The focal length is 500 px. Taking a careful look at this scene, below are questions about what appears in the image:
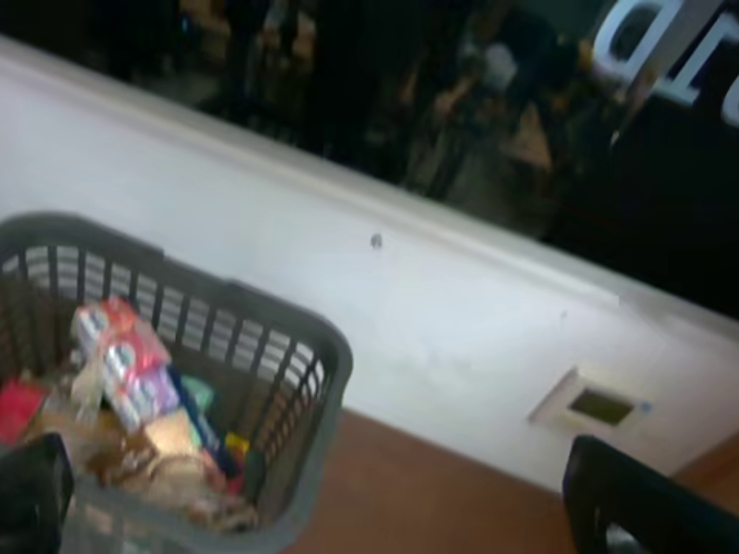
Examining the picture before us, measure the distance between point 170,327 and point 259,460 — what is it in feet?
0.734

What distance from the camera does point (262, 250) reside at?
2.380 ft

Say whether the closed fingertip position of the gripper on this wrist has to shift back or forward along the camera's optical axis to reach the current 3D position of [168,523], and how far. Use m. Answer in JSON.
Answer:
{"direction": "forward", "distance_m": 0.281}

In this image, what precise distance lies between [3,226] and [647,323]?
807 mm

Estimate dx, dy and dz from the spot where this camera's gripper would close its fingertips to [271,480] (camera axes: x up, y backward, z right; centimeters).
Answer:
(-22.1, -52.0, -11.3)

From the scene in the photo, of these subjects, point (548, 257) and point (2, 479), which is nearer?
point (2, 479)

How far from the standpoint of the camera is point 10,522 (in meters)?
0.072

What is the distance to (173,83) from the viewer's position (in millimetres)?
658

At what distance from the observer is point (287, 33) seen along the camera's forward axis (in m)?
0.602

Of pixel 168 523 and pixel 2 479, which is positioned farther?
pixel 168 523

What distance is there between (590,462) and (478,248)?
0.594 metres

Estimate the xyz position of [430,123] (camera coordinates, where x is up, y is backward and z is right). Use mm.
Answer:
(191, -632, 74)

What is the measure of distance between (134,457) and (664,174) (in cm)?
69.0

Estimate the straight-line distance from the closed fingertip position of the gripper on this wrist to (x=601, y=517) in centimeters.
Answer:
4.9

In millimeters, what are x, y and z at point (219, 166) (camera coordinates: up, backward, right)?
(150, -663, -205)

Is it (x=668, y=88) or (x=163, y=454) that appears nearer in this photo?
(x=163, y=454)

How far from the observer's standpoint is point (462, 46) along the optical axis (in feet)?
1.907

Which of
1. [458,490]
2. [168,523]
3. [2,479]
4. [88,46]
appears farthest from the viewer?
[458,490]

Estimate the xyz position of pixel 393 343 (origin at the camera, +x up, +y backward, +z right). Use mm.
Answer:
(-104, -784, 35)

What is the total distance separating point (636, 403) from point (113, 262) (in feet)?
2.482

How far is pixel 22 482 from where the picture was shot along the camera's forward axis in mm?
74

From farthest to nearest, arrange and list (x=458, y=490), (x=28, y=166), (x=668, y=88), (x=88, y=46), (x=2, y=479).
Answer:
1. (x=458, y=490)
2. (x=28, y=166)
3. (x=88, y=46)
4. (x=668, y=88)
5. (x=2, y=479)

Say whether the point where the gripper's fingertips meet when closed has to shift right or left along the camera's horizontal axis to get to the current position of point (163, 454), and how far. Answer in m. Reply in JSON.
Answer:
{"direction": "left", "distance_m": 0.212}

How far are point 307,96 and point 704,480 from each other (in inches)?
31.59

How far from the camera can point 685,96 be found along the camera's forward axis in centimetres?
57.1

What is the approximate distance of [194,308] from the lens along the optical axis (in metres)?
0.614

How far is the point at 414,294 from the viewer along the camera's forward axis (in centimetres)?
72.7
